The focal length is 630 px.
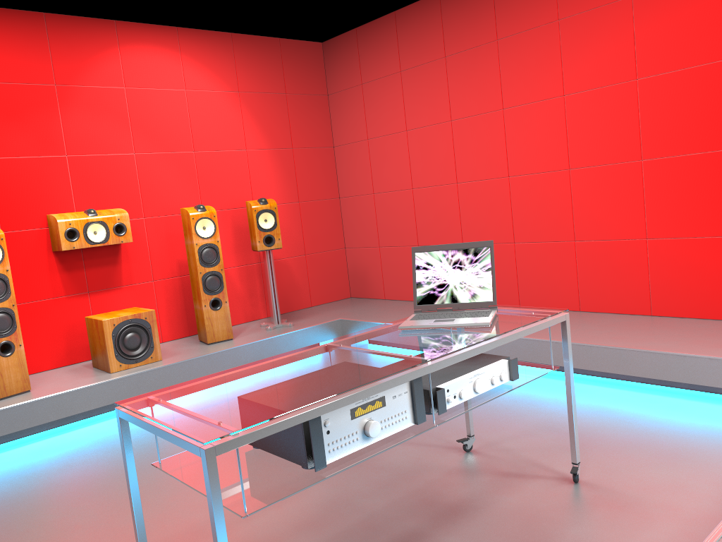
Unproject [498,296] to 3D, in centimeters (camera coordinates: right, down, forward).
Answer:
(108, 20, 494)

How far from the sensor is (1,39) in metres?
4.23

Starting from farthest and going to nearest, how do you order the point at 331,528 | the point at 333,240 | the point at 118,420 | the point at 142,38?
the point at 333,240 → the point at 142,38 → the point at 331,528 → the point at 118,420

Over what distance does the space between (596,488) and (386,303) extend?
3.43 meters

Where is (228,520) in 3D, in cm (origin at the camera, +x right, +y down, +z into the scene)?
(-52, 98, 247)

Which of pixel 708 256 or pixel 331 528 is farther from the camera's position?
pixel 708 256

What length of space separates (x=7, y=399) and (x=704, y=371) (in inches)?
153

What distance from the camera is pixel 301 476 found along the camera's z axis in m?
1.67

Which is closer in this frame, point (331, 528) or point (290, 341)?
point (331, 528)

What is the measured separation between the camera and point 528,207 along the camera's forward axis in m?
4.61

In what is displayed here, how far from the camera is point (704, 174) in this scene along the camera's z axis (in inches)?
145

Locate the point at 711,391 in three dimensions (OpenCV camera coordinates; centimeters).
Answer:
(183, 63, 327)

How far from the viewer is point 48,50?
4.42 metres

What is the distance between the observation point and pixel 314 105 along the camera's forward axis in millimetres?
5973

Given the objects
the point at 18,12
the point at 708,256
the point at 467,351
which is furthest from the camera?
the point at 18,12

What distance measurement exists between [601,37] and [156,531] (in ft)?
12.4

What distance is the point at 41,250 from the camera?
4.40 metres

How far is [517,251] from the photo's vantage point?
187 inches

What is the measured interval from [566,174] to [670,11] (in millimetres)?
1152

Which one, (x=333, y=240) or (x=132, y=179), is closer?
(x=132, y=179)

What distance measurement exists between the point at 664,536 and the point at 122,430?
5.71 feet

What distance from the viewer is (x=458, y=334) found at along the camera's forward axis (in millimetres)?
2188

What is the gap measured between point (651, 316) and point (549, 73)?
5.82 feet
